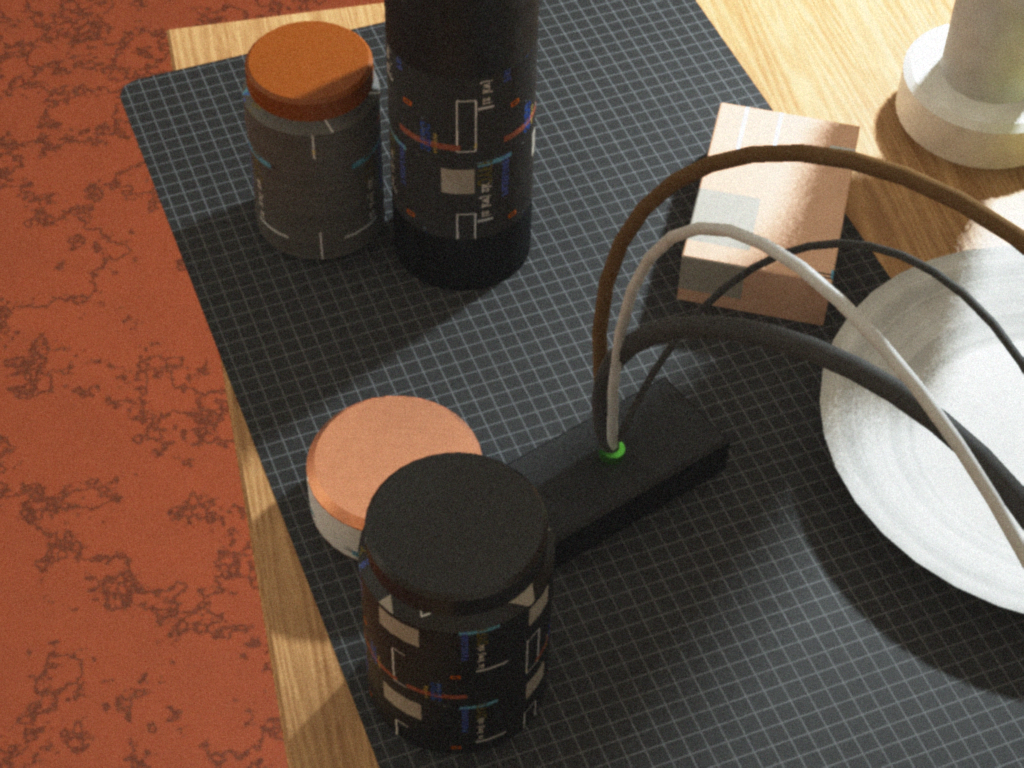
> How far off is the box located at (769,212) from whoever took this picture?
105.5 centimeters
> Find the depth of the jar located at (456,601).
78.4 centimeters
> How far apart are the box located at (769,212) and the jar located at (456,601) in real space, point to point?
36.3 centimeters
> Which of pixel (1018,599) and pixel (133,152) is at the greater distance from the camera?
pixel (133,152)
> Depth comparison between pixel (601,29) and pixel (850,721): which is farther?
pixel (601,29)
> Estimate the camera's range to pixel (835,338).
101.2 centimeters
